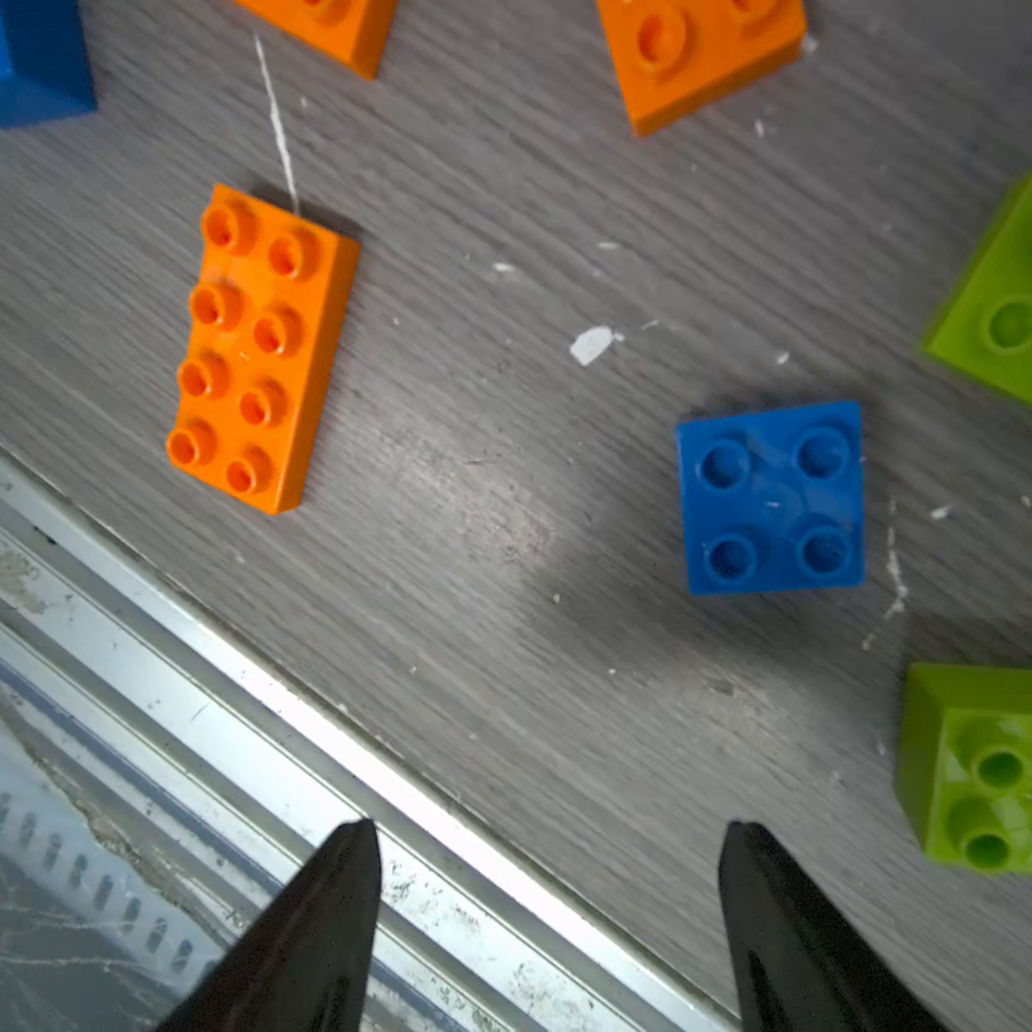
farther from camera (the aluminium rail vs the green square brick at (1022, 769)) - The aluminium rail
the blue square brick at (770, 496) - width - 0.031 meters
